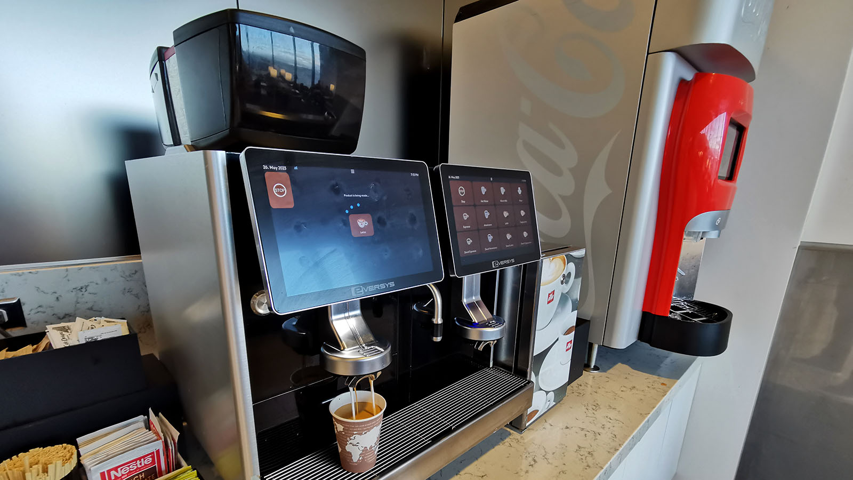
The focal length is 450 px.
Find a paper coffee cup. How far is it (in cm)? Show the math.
Pixel: (356, 433)
Edges: (356, 392), (359, 472)
Apparent size = √((359 − 356)² + (472 − 392)²) = 80 px
True size ≈ 9.7 cm
Depth = focal length × true size / apparent size = 450 × 9.7 / 80 = 54.6 cm
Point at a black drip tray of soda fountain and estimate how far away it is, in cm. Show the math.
Pixel: (689, 328)
Edges: (640, 329), (731, 326)
Apparent size = √((731 − 640)² + (329 − 326)²) = 91 px
True size ≈ 20.4 cm
Depth = focal length × true size / apparent size = 450 × 20.4 / 91 = 100.9 cm
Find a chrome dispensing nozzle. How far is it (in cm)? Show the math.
Pixel: (433, 312)
Edges: (427, 284), (439, 341)
Apparent size = √((439 − 427)² + (341 − 284)²) = 58 px
True size ≈ 8.6 cm
Depth = focal length × true size / apparent size = 450 × 8.6 / 58 = 66.7 cm
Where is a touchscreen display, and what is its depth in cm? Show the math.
Pixel: (339, 226)
Edges: (251, 207), (437, 244)
Apparent size = √((437 − 251)² + (244 − 207)²) = 190 px
True size ≈ 21.8 cm
Depth = focal length × true size / apparent size = 450 × 21.8 / 190 = 51.6 cm
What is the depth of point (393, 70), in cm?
121.9
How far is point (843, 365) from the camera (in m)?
1.26
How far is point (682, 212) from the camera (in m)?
0.92
